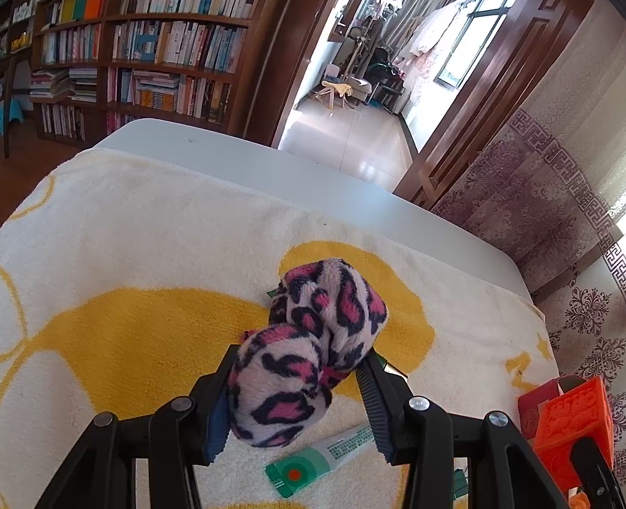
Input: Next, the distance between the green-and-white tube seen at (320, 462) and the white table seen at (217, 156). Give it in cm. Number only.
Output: 35.0
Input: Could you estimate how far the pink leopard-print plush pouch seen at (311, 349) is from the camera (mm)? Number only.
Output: 87
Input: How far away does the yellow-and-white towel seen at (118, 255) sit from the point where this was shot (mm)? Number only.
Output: 183
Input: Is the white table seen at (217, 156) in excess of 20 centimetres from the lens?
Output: Yep
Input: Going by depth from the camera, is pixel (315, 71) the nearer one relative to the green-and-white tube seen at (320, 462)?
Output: Nope
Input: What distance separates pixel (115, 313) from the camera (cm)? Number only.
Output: 15.3
